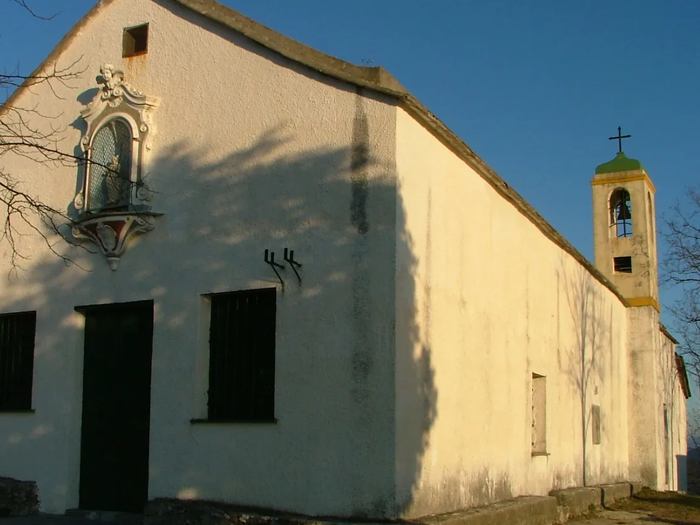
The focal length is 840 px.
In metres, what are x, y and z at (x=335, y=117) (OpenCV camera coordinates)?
(-0.16, -1.59, 9.22)

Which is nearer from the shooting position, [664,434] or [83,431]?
[83,431]

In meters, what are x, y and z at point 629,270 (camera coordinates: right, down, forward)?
(7.02, 0.21, 21.36)

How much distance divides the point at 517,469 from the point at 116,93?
7.61 meters

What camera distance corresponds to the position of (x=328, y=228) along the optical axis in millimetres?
9033

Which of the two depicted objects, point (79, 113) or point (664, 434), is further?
point (664, 434)

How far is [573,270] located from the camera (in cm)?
1629

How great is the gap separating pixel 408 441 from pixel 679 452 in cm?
2296

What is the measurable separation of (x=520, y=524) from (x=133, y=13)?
843 centimetres

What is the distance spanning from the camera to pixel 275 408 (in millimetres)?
9027

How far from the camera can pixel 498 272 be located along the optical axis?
1196 centimetres

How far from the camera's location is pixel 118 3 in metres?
11.5

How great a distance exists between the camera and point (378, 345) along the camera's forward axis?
8501 mm

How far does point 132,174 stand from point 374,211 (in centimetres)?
349

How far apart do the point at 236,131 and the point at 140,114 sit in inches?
61.0

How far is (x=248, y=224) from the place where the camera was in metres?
9.58

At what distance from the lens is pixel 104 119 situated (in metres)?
11.0

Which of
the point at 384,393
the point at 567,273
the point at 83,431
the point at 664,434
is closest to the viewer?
the point at 384,393

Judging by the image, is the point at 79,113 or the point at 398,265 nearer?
the point at 398,265

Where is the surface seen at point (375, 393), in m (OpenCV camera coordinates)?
(0.25, 1.31, 8.42)

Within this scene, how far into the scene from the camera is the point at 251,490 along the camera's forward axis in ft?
29.4

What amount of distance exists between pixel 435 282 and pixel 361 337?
1404 millimetres

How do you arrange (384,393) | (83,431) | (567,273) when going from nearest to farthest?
(384,393), (83,431), (567,273)
